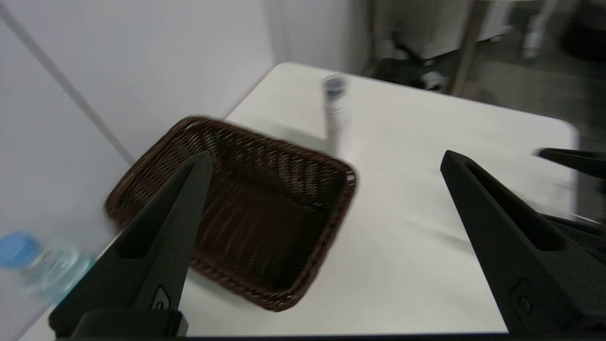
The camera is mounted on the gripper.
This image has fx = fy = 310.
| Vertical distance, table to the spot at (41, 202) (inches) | 5.0 |
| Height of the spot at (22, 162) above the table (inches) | 7.2 |
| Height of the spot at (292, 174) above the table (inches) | 2.4 |
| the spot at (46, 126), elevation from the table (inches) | 7.8 |
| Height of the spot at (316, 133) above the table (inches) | 0.0 |
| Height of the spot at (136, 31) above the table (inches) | 9.1 |
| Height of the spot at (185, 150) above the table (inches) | 2.6 |
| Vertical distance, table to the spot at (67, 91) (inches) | 8.6 |
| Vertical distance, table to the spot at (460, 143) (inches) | 0.0 |
